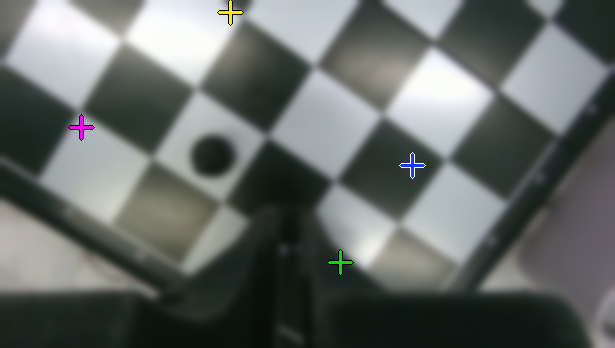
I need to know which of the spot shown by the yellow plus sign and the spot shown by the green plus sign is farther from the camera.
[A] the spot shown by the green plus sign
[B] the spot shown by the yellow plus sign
B

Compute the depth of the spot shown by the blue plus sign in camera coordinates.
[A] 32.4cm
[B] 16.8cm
B

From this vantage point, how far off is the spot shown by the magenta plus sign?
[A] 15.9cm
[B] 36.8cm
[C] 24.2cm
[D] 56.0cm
A

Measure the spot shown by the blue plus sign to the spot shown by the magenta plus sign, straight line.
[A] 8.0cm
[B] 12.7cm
B

